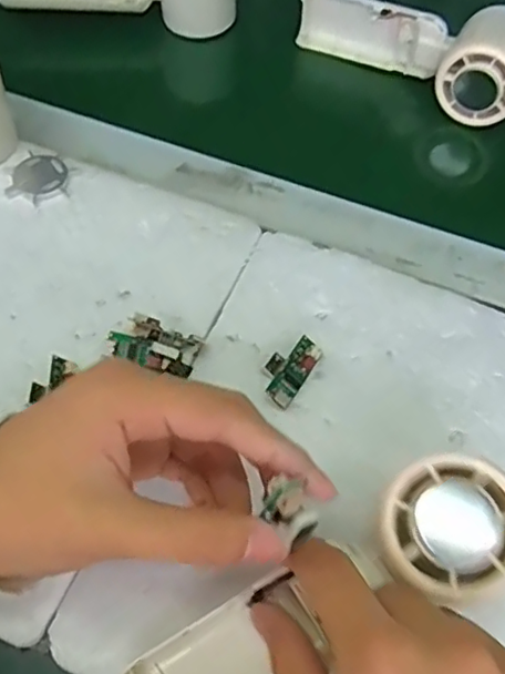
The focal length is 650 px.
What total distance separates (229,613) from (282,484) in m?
0.073

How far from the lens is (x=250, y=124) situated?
21.86 inches

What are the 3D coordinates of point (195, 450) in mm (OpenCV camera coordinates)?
(-23, 47, 263)

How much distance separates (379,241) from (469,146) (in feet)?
0.461

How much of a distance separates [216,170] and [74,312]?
0.447 feet

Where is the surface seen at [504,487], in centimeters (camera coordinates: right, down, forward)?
(9.5, 5.7, 23.9)

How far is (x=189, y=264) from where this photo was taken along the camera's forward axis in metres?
0.361

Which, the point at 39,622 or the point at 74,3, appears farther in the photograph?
the point at 74,3

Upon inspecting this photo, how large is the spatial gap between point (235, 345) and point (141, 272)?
0.223 ft

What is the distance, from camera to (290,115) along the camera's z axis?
543mm

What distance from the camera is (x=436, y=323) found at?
34.6cm

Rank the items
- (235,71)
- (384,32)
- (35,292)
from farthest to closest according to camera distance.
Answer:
(235,71)
(384,32)
(35,292)

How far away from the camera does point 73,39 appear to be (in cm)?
50.3

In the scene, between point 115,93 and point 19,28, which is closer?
point 19,28

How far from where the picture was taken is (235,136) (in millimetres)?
565

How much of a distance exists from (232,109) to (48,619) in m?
0.423

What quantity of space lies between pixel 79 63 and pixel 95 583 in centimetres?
40.8

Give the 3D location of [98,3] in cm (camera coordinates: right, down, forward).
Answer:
(-11.1, -23.9, 48.5)

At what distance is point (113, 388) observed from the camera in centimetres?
23.0

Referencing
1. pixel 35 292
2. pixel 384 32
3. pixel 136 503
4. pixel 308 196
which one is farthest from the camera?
pixel 384 32

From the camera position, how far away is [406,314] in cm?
35.0

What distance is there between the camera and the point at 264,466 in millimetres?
228

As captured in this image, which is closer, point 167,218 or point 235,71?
point 167,218
